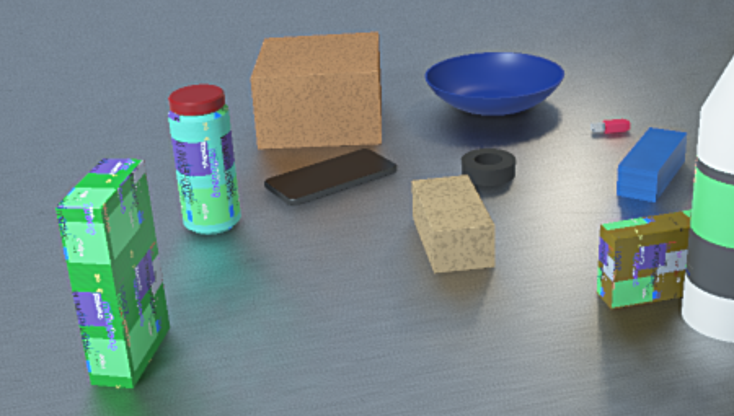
Q: Which of these is closer to the viewer: the block located at (651, 163) or pixel (281, 126)?
A: the block located at (651, 163)
Q: Which of these is closer to the viewer: the box located at (318, 92) or pixel (137, 318)?
A: pixel (137, 318)
Q: Which of these is closer to the viewer: pixel (323, 157) or pixel (77, 196)?
A: pixel (77, 196)
Q: Which of these is closer to the viewer: pixel (134, 219) or the phone located at (330, 177)?
A: pixel (134, 219)
Q: Which of these is closer to the viewer: pixel (217, 154) or pixel (594, 129)?
A: pixel (217, 154)
Q: Distance between the phone located at (330, 177) and the block located at (651, 163) please
(in inches)
A: approx. 13.7 in
